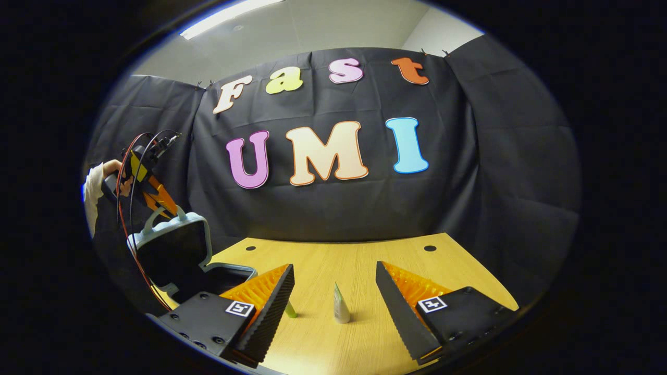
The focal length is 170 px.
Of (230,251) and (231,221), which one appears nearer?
(230,251)

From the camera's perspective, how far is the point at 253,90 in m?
0.773

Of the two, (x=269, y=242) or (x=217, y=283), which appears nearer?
(x=217, y=283)

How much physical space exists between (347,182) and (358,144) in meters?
0.206

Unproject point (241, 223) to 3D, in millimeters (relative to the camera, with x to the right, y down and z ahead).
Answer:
(-546, 199, 847)

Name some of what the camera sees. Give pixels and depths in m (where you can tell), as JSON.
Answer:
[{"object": "ceiling light", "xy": [229, 15]}, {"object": "wooden table", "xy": [364, 260], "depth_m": 0.591}]

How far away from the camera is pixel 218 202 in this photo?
0.851 m

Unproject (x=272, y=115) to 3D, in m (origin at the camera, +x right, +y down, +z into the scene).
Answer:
(-0.334, -0.472, 0.764)

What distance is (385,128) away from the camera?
0.709 metres

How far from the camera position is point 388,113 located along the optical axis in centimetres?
70.2

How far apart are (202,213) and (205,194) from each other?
146mm

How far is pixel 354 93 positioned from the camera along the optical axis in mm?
715

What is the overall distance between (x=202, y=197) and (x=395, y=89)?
1364 mm

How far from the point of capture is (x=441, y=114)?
0.662m

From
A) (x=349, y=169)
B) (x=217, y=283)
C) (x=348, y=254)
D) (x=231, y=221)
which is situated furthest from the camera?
(x=231, y=221)

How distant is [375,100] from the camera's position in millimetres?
704

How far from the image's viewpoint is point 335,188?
29.62 inches

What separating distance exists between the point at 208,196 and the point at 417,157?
123.7cm
